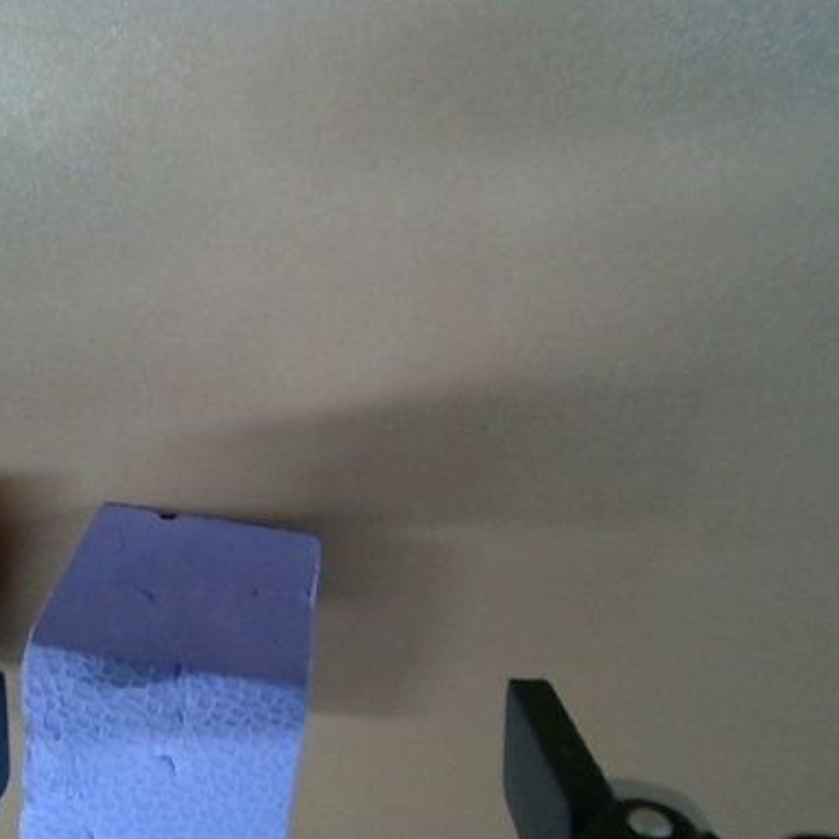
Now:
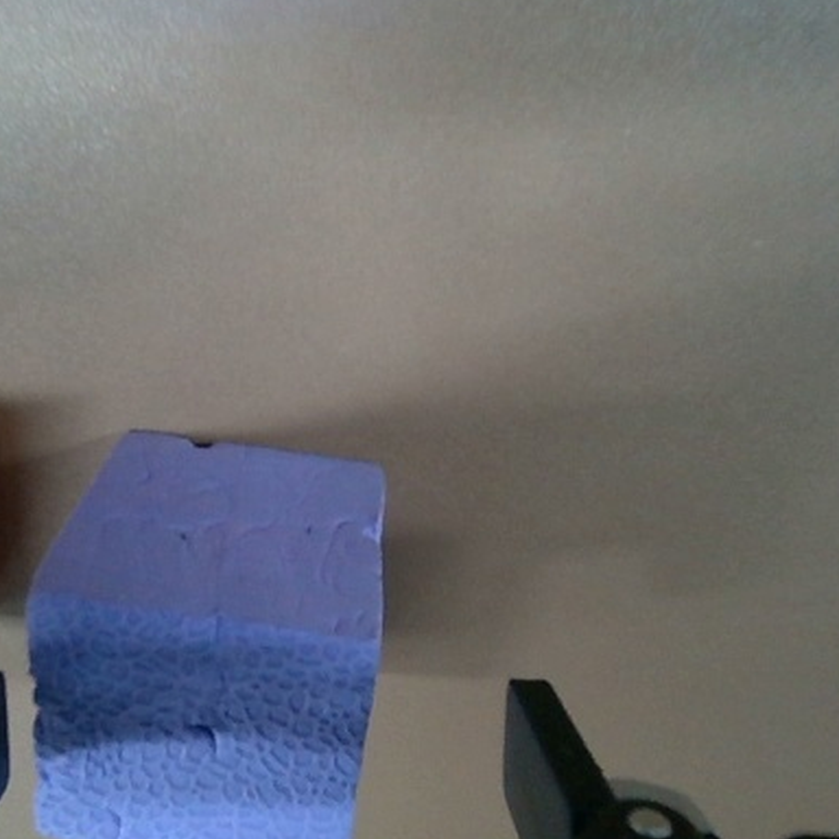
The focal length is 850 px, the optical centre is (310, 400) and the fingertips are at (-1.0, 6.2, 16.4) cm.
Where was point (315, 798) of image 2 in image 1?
[256, 816]
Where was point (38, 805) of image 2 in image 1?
[23, 824]
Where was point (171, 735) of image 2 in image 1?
[138, 764]
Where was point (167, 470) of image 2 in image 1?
[137, 541]
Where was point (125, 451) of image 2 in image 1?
[102, 523]
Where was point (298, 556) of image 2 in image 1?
[245, 615]
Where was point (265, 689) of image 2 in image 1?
[216, 725]
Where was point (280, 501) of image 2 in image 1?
[232, 568]
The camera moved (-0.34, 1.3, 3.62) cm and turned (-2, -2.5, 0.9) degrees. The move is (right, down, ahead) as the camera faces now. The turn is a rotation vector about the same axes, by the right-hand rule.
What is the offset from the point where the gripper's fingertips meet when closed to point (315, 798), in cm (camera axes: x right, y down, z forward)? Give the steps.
Match in image 1: (256, 816)
Lens distortion: small
Corrected for the turn = (256, 816) rotated by (2, 2.5, -0.9) degrees = (300, 780)
Parallax in y = 780 - 798 = -18 px
Pixels from centre = 780 - 400 = 380 px
Depth = (focal length * move down - pixels from centre * move ahead) / parallax = (850 * 1.3 - 380 * 3.62) / (-18) = (1105 - 1375.6) / (-18) = -270.6 / (-18) = 15.0 cm
Right of the camera = (x - centre x) * depth / focal length = (315 - 310) * 15.0 / 850 = 0.1 cm
Down from the camera = (y - centre y) * depth / focal length = (798 - 400) * 15.0 / 850 = 7.0 cm
From the fingertips = (right, down, depth) - fingertips = (0.1, 7.0, 15.0) - (-1.0, 6.2, 16.4) = (1.1, 0.8, -1.4) cm
Between the fingers? maybe
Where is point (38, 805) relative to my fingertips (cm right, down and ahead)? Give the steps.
Match in image 1: (23, 824)
Lens distortion: small
Corrected for the turn = (23, 824) rotated by (2, 2.5, -0.9) degrees = (74, 786)
Parallax in x = 74 - 38 = 36 px
Pixels from centre = 74 - 310 = -236 px
Depth = (focal length * move right - pixels from centre * move ahead) / parallax = (850 * (-0.34) - (-236) * 3.62) / 36 = (-289 - (-854.32)) / 36 = 565.32 / 36 = 15.7 cm
Right of the camera = (x - centre x) * depth / focal length = (38 - 310) * 15.7 / 850 = -5.0 cm
Down from the camera = (y - centre y) * depth / focal length = (805 - 400) * 15.7 / 850 = 7.5 cm
From the fingertips = (right, down, depth) - fingertips = (-5.0, 7.5, 15.7) - (-1.0, 6.2, 16.4) = (-4.0, 1.3, -0.7) cm
Between the fingers? maybe
